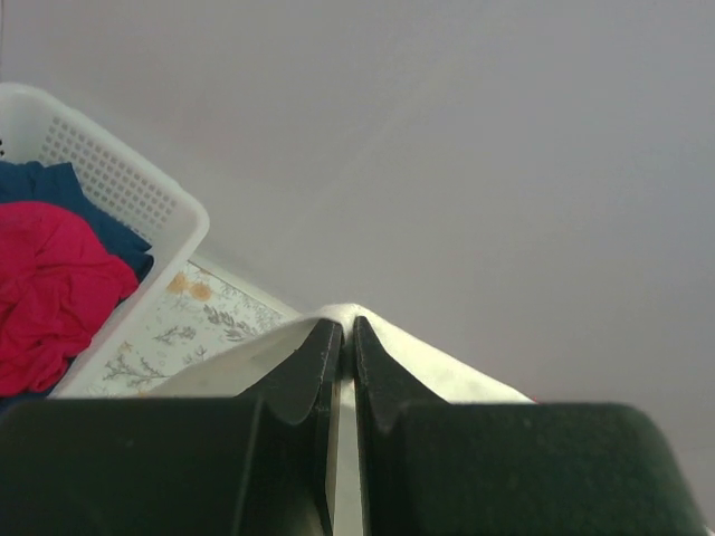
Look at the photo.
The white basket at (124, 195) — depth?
21.2 inches
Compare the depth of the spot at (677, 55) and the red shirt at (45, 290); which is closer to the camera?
The spot at (677, 55)
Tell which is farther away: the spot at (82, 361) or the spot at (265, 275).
The spot at (265, 275)
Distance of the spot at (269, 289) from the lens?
26.4 inches
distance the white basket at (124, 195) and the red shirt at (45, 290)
5.9 inches
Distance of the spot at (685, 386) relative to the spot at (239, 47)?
31.2 inches
